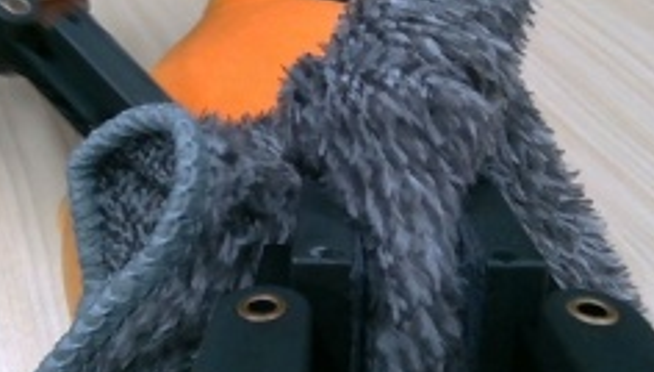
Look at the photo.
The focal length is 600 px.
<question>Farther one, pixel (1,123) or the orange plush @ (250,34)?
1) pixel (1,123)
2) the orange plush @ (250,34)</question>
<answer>1</answer>
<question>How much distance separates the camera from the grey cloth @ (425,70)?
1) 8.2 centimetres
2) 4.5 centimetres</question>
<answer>1</answer>
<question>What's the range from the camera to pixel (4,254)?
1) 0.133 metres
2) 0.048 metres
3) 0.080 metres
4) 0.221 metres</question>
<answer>4</answer>
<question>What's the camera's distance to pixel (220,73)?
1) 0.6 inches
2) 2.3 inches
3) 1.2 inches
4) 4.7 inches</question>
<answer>4</answer>
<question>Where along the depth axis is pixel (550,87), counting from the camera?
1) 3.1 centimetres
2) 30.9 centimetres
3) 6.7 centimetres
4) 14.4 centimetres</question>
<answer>2</answer>
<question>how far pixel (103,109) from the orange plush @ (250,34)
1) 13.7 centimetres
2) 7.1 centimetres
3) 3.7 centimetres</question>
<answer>3</answer>
